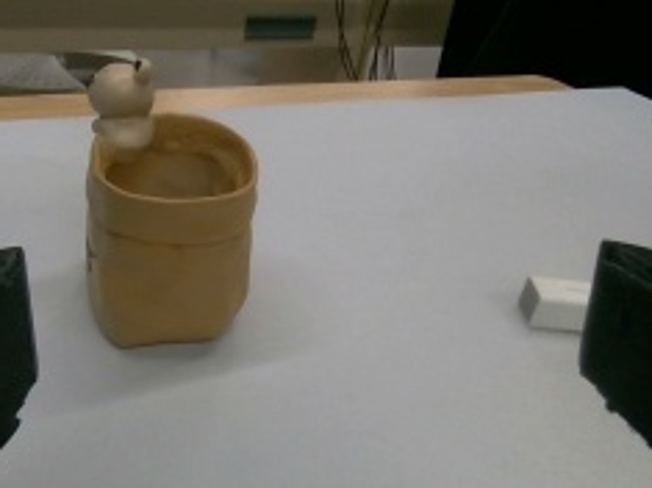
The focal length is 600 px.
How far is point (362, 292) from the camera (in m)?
0.307
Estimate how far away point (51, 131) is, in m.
0.418
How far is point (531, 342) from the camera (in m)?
0.290
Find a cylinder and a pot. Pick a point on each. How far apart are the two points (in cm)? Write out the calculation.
Cylinder: at (556, 300), depth: about 28.8 cm
Pot: at (170, 242), depth: about 22.3 cm
Offset in the image plane: about 17.9 cm
Depth offset = 28.8 - 22.3 = 6.5 cm
Straight-line distance = sqrt(offset in the image plane^2 + depth offset^2) = sqrt(17.9^2 + 6.5^2) = 19.0 cm
